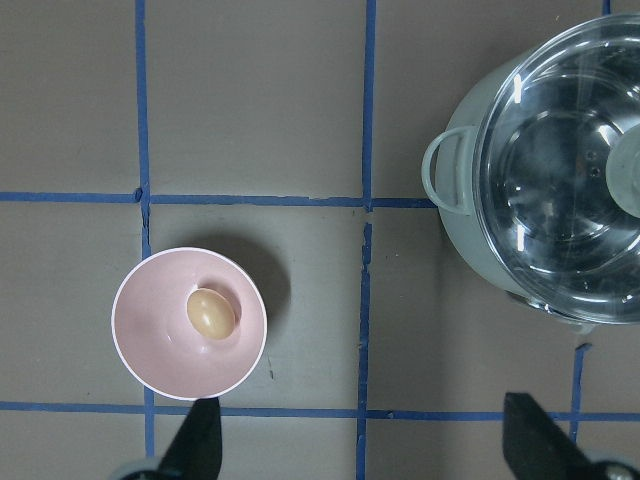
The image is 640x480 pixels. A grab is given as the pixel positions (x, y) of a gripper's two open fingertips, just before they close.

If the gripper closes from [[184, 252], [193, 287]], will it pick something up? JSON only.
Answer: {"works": false, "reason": "too_narrow"}

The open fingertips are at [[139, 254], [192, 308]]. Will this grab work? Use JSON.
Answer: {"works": true}

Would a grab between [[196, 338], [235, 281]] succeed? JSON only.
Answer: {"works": true}

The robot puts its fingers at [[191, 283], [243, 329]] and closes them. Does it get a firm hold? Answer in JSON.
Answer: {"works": true}

